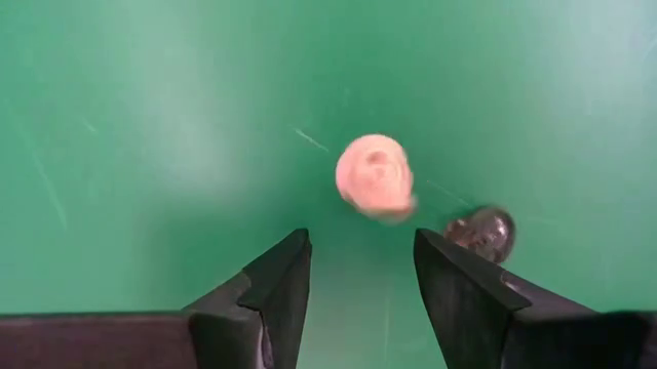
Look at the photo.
**Question:** How far past the fingertips, in the pointing direction, is the cream skull? Report lengths in inches. Just the number.
**Answer:** 0.6

**Question:** hmm, the black trinket... left of my hand or right?
**Answer:** right

**Question:** L/R offset to the cream skull from the tips? Report lengths in inches.
**Answer:** 0.2 to the right

**Question:** In camera terms, does the TCP go up or down to point at the cream skull?
**Answer:** up

